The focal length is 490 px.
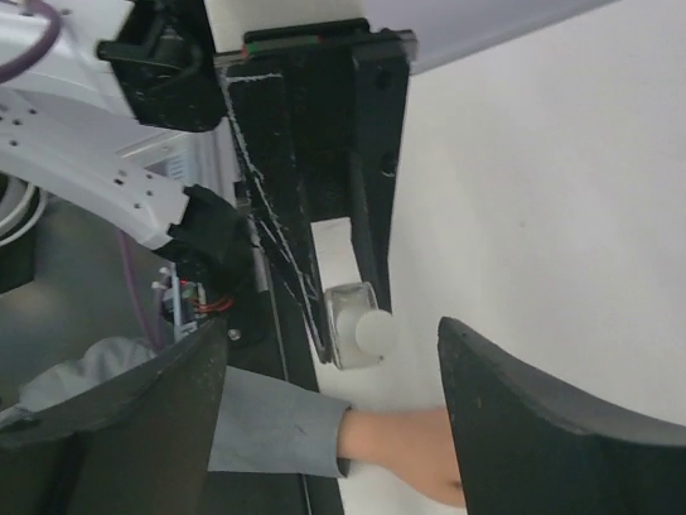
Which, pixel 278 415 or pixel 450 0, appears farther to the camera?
pixel 450 0

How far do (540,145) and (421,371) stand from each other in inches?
12.58

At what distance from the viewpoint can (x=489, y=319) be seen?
0.521m

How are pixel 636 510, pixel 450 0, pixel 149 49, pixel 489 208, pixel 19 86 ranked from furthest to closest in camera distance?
pixel 450 0, pixel 489 208, pixel 19 86, pixel 149 49, pixel 636 510

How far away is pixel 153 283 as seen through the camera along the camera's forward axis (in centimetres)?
64.7

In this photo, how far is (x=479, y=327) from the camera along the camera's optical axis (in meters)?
0.520

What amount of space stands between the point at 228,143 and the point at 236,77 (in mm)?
606

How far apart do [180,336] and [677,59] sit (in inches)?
27.84

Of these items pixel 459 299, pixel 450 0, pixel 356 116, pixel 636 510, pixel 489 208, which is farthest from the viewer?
pixel 450 0

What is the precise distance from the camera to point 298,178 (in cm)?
19.8

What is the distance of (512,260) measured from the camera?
0.548 m

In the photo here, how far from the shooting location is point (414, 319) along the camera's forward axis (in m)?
0.541

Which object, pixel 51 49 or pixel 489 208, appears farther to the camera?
pixel 489 208

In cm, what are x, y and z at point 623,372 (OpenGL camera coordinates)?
(26.6, -11.0, -46.3)

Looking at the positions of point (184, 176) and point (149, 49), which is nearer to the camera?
point (149, 49)

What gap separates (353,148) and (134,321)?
51.7cm

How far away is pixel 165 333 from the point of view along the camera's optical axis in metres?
0.601

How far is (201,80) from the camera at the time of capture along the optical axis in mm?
275

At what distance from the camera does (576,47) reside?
0.674 metres

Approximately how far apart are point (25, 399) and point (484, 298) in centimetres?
52.6

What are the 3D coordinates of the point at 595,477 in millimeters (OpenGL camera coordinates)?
(32, -28, -61)

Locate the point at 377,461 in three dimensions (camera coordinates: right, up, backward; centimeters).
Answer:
(3.2, -18.9, -45.0)

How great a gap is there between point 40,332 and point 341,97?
25.06 inches
